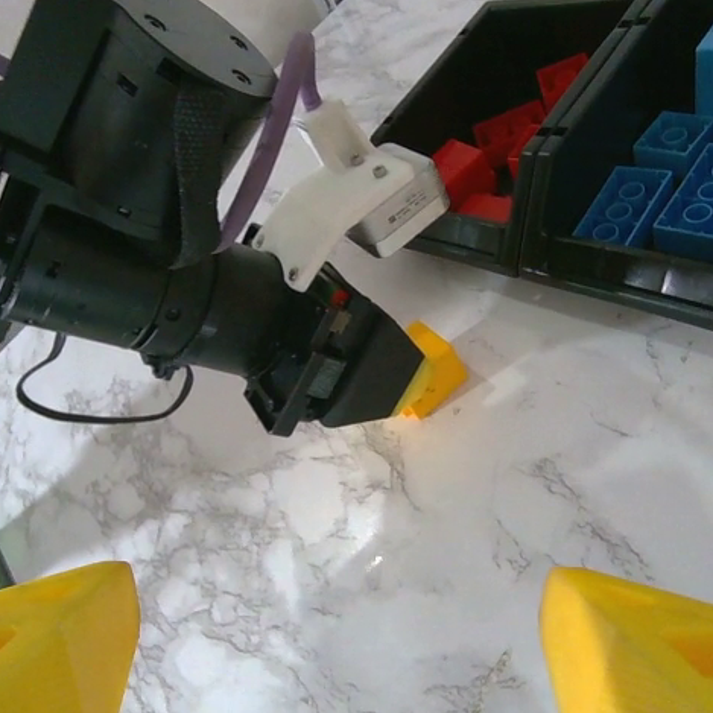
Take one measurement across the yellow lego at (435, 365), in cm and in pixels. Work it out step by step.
True size: about 4.6 cm
Edges: (428, 415), (440, 338)
Apparent size = sqrt((440 - 428)^2 + (415 - 338)^2) = 78 px
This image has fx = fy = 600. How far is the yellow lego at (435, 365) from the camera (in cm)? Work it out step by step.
Distance = focal length * true size / apparent size = 600 * 4.6 / 78 = 35.4 cm
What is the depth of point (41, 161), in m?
0.176
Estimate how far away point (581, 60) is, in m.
0.384
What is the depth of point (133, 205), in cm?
18.3
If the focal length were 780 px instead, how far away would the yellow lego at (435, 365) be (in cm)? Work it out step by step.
Distance = focal length * true size / apparent size = 780 * 4.6 / 78 = 46.0 cm
